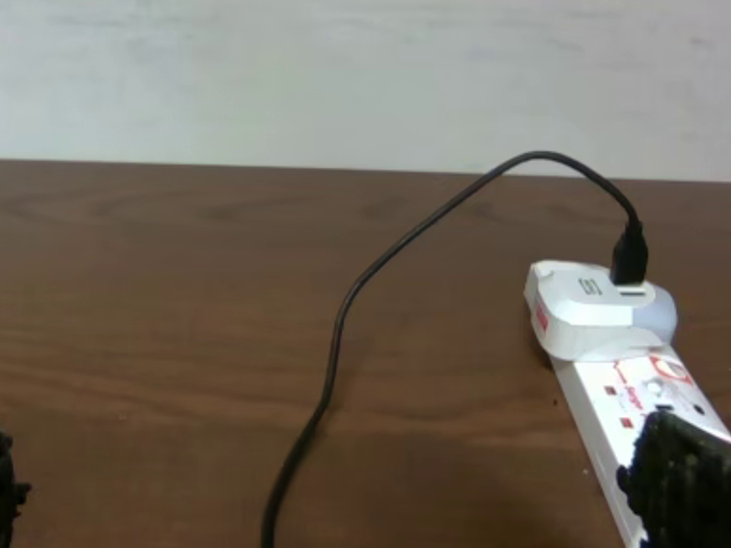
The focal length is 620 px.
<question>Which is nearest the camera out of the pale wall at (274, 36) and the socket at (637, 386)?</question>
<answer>socket</answer>
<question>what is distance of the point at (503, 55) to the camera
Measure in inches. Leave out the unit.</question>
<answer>21.2</answer>
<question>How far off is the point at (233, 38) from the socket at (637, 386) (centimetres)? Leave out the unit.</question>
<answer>42.3</answer>
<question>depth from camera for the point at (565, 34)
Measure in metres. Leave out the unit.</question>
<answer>0.528</answer>
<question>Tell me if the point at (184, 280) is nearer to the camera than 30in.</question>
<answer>Yes</answer>
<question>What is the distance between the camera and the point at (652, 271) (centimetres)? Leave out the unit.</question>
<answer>46.5</answer>
